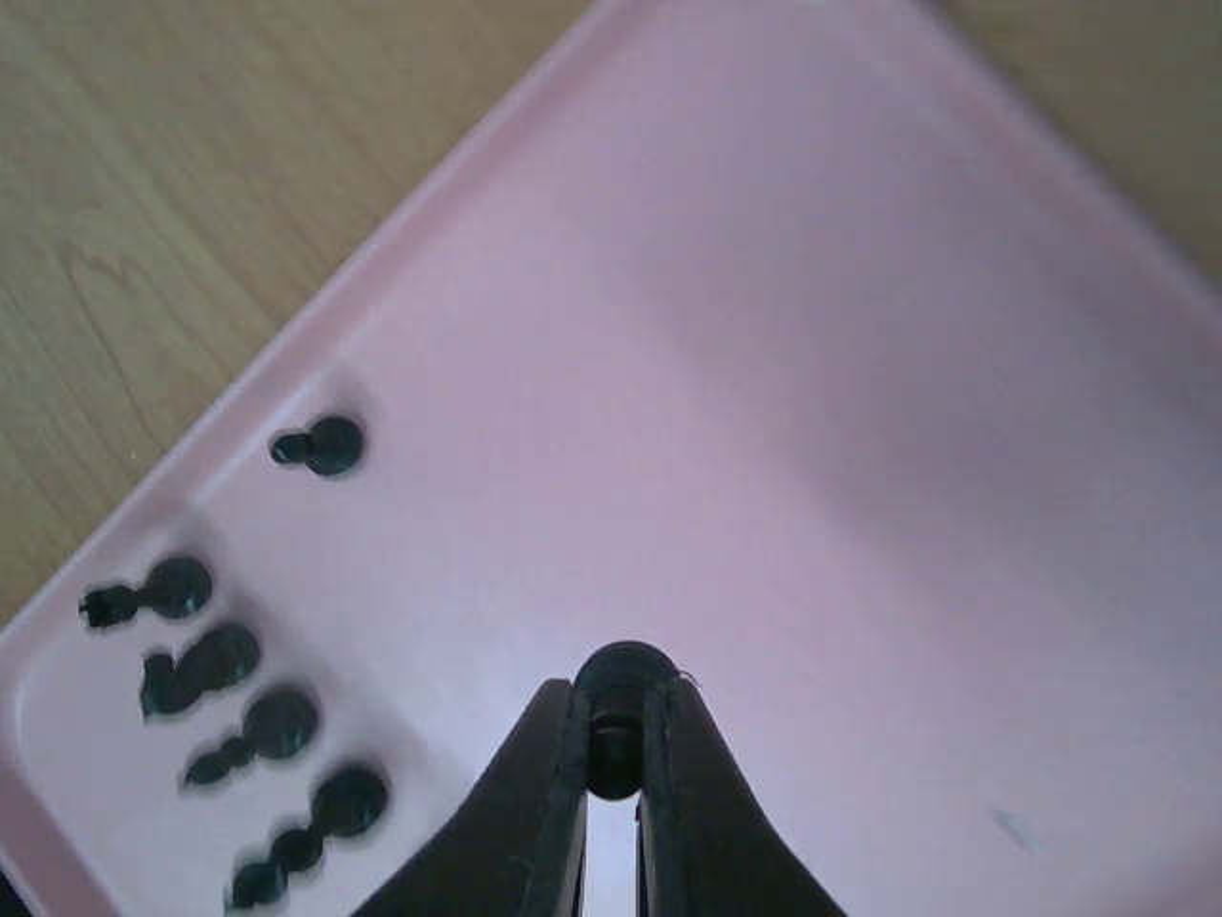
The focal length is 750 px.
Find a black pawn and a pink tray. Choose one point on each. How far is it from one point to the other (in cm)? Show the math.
Black pawn: pixel (329, 447), depth ≈ 17.7 cm
Pink tray: pixel (760, 362), depth ≈ 16.5 cm
Offset across the image ≈ 10.2 cm
Depth offset = 17.7 - 16.5 = 1.2 cm
Total distance = √(offset across the image² + depth offset²) = √(10.2² + 1.2²) = 10.3 cm
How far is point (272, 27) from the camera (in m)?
0.19
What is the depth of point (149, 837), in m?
0.20
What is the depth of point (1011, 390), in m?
0.15
